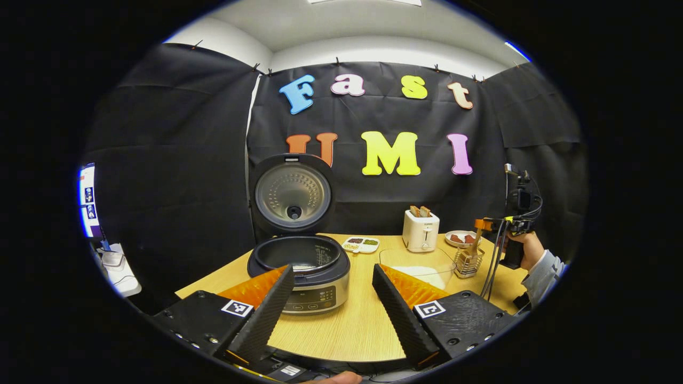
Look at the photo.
Input: Point to any holder. Write 'None' for anything that's not in the picture.
Output: (468, 261)
Input: What is the distance between the camera and the spot at (382, 288), in centimetres? Digits only.
Output: 11.4
Input: Please estimate how far the spot at (402, 80) lies from the spot at (259, 216). (Unit: centimetres) Digits only.
Output: 116.8
